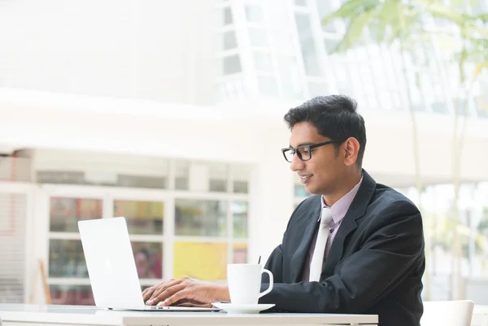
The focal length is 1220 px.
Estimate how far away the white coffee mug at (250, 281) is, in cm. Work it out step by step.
Endpoints: (227, 283), (273, 283)
Real size ≈ 12.3 cm
Size in pixels = 273 - 227 = 46 px
Distance = focal length * real size / size in pixels = 1220 * 12.3 / 46 = 326.2 cm
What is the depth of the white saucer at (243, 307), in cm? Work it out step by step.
Endpoints: (212, 305), (274, 306)
Real size ≈ 16.3 cm
Size in pixels = sqrt((274 - 212)^2 + (306 - 305)^2) = 62 px
Distance = focal length * real size / size in pixels = 1220 * 16.3 / 62 = 320.7 cm
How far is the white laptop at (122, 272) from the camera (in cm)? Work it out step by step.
Endpoints: (78, 222), (209, 310)
Real size ≈ 44.2 cm
Size in pixels = sqrt((209 - 78)^2 + (310 - 222)^2) = 158 px
Distance = focal length * real size / size in pixels = 1220 * 44.2 / 158 = 341.3 cm
